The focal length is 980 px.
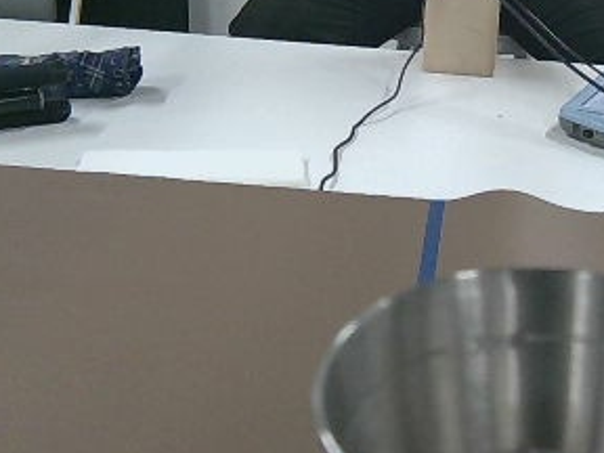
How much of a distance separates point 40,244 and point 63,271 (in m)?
0.04

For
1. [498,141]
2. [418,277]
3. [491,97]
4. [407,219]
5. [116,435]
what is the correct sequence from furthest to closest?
[491,97]
[498,141]
[407,219]
[418,277]
[116,435]

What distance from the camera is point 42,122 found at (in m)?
1.06

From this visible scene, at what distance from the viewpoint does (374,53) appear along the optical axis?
4.280 feet

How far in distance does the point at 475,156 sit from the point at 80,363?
1.904ft

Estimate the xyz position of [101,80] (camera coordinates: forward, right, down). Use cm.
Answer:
(111.6, -22.0, -16.3)

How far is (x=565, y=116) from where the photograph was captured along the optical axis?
103.2cm

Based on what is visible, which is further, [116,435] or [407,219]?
[407,219]

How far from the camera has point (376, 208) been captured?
65.2 centimetres

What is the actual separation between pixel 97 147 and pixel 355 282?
51.0 centimetres

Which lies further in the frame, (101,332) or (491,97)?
(491,97)

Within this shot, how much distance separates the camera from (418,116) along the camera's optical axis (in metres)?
1.09

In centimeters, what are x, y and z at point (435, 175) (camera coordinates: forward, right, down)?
(95.3, 13.0, -5.0)

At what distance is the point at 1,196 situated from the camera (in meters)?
0.67

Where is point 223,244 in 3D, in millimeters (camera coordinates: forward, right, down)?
(609, -47, 10)

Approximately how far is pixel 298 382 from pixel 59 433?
10.8 cm

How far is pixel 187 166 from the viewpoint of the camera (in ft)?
3.10

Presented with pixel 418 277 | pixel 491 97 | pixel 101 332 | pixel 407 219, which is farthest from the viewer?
pixel 491 97

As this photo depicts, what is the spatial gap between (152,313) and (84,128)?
1.816 feet

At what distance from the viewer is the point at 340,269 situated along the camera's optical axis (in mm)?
579

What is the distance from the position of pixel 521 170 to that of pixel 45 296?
54.1cm

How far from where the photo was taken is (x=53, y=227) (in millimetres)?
630

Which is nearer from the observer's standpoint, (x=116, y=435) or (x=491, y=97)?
(x=116, y=435)
